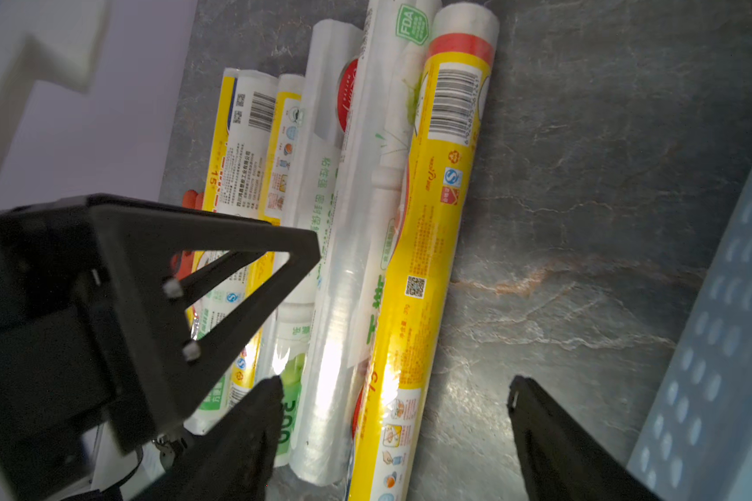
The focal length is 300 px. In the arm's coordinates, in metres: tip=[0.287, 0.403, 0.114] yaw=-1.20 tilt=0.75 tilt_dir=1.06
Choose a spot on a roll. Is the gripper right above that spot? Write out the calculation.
Roll: pixel (457, 71)
Spot straight below the gripper: (478, 334)
Error right in the image ≈ 0.002 m
Error up in the image ≈ 0.138 m
Image right, in the arm's axes = (cos(yaw), sin(yaw)) = (cos(-1.20), sin(-1.20)) = (0.362, -0.932)
Image up, in the arm's axes = (-sin(yaw), cos(yaw)) = (0.932, 0.362)
Move = error right × image right + error up × image up = 0.002 × (0.362, -0.932) + 0.138 × (0.932, 0.362) = (0.129, 0.048) m
Target = tip + move = (0.287, 0.403) + (0.129, 0.048) = (0.416, 0.451) m
Length of the move = √(0.129² + 0.048²) = 0.138 m
Lined up (within 0.02 m)? 0.138 ≥ 0.02, so no
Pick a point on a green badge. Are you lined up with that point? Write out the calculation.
Green badge: pixel (412, 23)
Spot straight below the gripper: (478, 334)
Error right in the image ≈ -0.025 m
Error up in the image ≈ 0.174 m
Image right, in the arm's axes = (cos(yaw), sin(yaw)) = (cos(-1.20), sin(-1.20)) = (0.362, -0.932)
Image up, in the arm's axes = (-sin(yaw), cos(yaw)) = (0.932, 0.362)
Move = error right × image right + error up × image up = -0.025 × (0.362, -0.932) + 0.174 × (0.932, 0.362) = (0.153, 0.086) m
Target = tip + move = (0.287, 0.403) + (0.153, 0.086) = (0.440, 0.489) m
Length of the move = √(0.153² + 0.086²) = 0.176 m
Lined up (within 0.02 m)? 0.176 ≥ 0.02, so no
